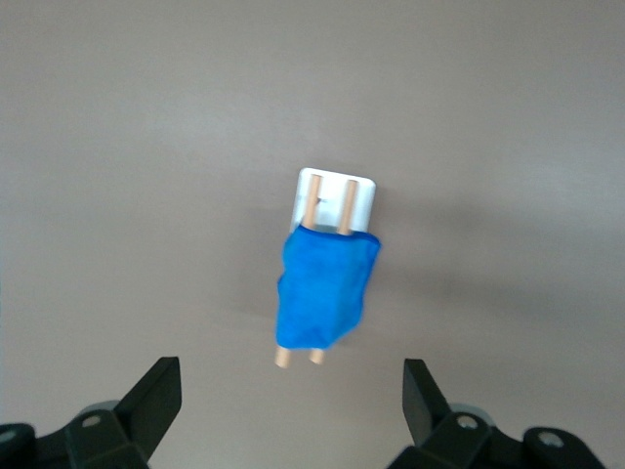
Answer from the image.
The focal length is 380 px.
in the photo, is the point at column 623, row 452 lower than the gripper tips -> Yes
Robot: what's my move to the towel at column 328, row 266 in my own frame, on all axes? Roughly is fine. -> Right: 0.03 m, up: 0.00 m, forward: 0.29 m
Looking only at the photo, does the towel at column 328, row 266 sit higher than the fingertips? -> Yes
